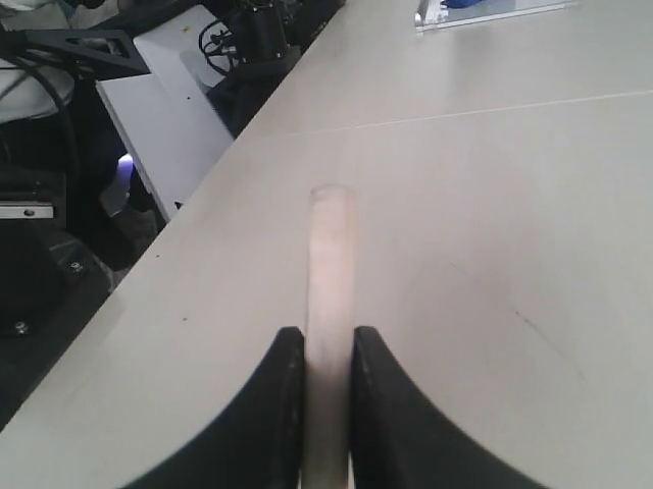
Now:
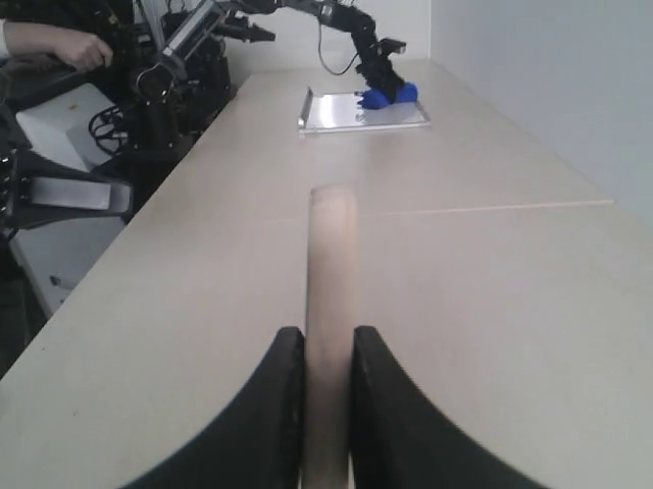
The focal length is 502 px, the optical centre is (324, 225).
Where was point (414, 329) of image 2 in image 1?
[566, 230]
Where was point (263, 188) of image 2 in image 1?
[376, 91]
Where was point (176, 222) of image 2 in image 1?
[285, 130]
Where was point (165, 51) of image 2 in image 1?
out of view
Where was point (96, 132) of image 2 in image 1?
[206, 49]
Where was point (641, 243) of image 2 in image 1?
out of view
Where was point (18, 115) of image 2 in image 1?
[136, 40]
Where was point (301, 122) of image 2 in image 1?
[418, 18]
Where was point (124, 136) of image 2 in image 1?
[233, 50]
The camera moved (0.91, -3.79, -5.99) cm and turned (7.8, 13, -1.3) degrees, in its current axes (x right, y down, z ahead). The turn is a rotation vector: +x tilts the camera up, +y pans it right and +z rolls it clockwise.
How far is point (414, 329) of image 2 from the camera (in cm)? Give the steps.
In image 1: (566, 230)
Lens distortion: small
Without the rotation = (566, 230) rotated by (-7.8, -13, 1.3) degrees = (438, 300)
Parallax in y = 300 - 329 = -29 px
Pixels from centre = 300 - 225 = 75 px
Depth = (focal length × move down - pixels from centre × move ahead) / parallax = (502 × (-3.79) - 75 × (-5.99)) / (-29) = (-1902.58 - (-449.25)) / (-29) = -1453.33 / (-29) = 50.1 cm
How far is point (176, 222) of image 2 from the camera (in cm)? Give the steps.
In image 1: (285, 130)
Lens distortion: small
Without the rotation = (285, 130) rotated by (-7.8, -13, 1.3) degrees = (169, 195)
Parallax in y = 195 - 222 = -27 px
Pixels from centre = 195 - 225 = -30 px
Depth = (focal length × move down - pixels from centre × move ahead) / parallax = (502 × (-3.79) - (-30) × (-5.99)) / (-27) = (-1902.58 - 179.7) / (-27) = -2082.28 / (-27) = 77.1 cm
